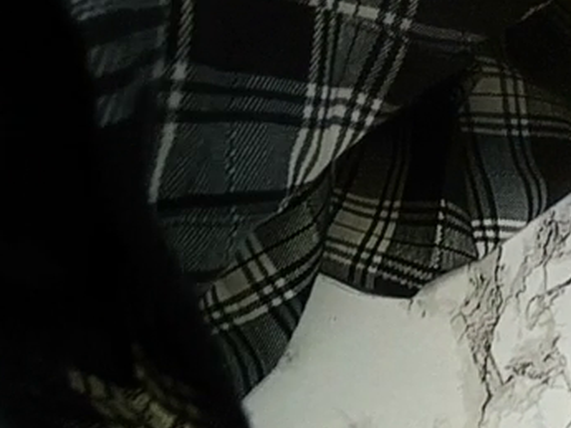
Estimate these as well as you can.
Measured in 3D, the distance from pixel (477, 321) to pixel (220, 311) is 9.9 centimetres.
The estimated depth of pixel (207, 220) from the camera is 12.0 centimetres.
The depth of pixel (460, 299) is 21.2 centimetres.
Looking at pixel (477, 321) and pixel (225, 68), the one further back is pixel (477, 321).
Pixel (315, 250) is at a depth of 20.0 centimetres.
